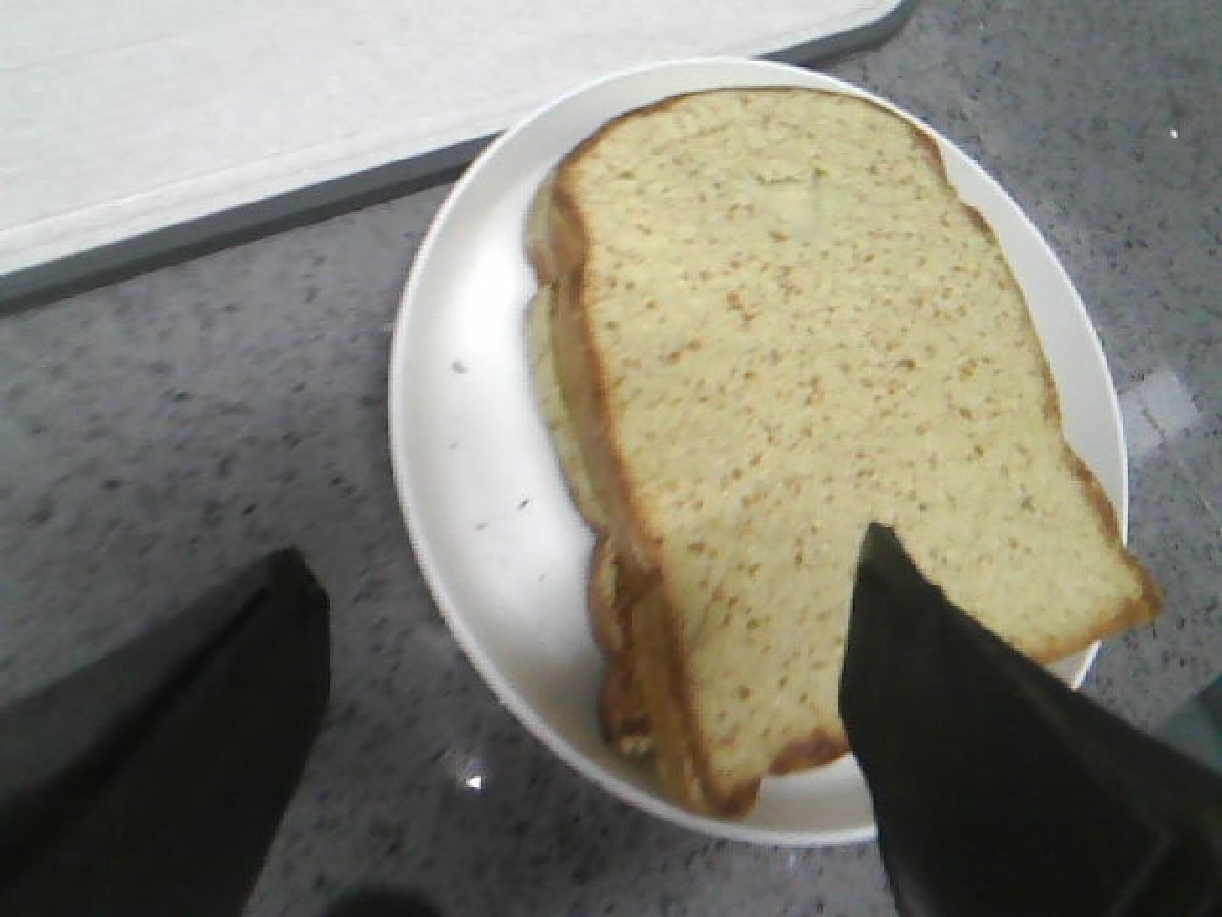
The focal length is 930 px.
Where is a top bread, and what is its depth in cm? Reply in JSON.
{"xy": [787, 335], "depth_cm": 20.0}
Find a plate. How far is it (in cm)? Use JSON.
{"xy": [499, 533], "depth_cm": 20.5}
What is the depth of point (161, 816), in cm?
7.8
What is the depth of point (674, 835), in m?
0.202
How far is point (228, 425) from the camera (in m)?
0.200
